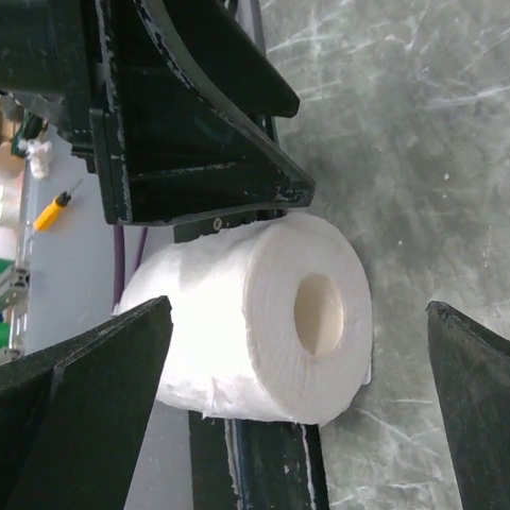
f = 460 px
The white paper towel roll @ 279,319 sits 6.3 cm from the gripper's fingertips.
